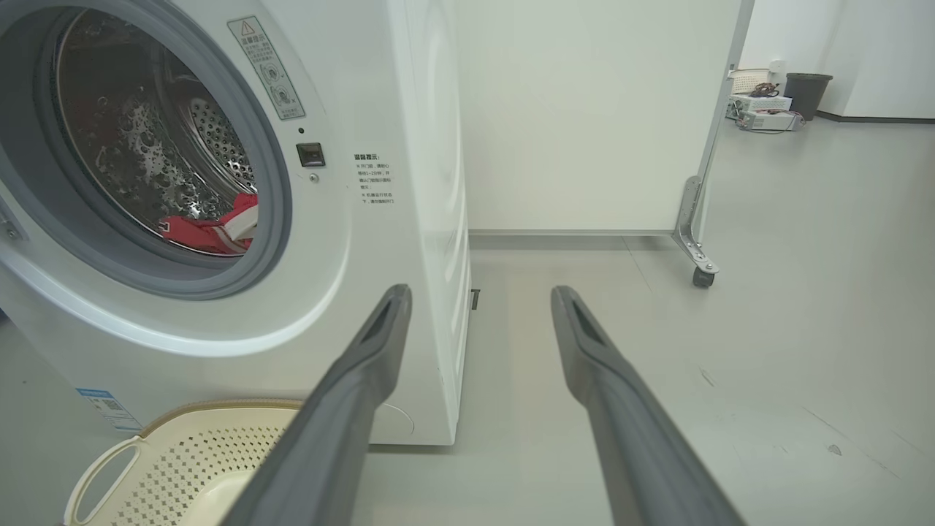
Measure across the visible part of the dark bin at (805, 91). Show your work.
Actual size ≈ 21.8 cm
Endpoints: (787, 83), (820, 99)
Size in the image = √((820 − 787)² + (99 − 83)²) = 37 px
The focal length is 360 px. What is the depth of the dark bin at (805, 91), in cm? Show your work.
Depth = focal length × actual size / size in the image = 360 × 21.8 / 37 = 212.1 cm
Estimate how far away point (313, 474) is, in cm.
5.3
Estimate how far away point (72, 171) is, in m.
0.383
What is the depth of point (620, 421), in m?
0.065
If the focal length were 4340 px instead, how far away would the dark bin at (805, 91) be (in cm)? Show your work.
Depth = focal length × actual size / size in the image = 4340 × 21.8 / 37 = 2557.1 cm
